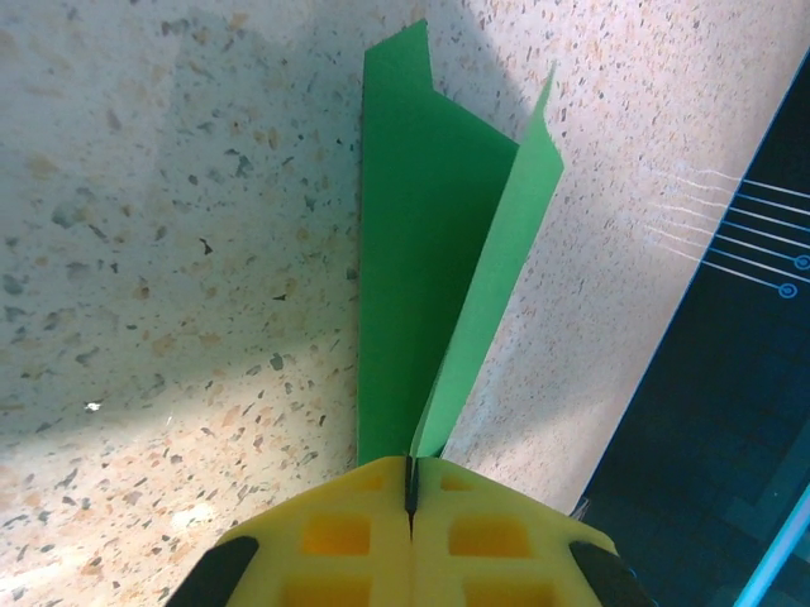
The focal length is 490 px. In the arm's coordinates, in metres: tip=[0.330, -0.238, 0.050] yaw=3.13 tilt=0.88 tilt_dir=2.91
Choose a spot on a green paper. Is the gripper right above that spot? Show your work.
Green paper: pixel (439, 262)
Where the gripper would land: (280, 384)
Error right in the image ≈ 0.050 m
Error up in the image ≈ 0.013 m
Image right, in the arm's axes = (cos(yaw), sin(yaw)) = (cos(3.13), sin(3.13)) = (-1.000, 0.012)
Image up, in the arm's axes = (-sin(yaw), cos(yaw)) = (-0.012, -1.000)
Move = error right · image right + error up · image up = 0.050 · (-1.000, 0.012) + 0.013 · (-0.012, -1.000) = (-0.050, -0.012) m
Target = tip + move = (0.330, -0.238) + (-0.050, -0.012) = (0.280, -0.250) m
Length of the move = √((-0.050)² + (-0.012)²) = 0.051 m
Lined up (within 0.02 m)? 0.051 ≥ 0.02, so no
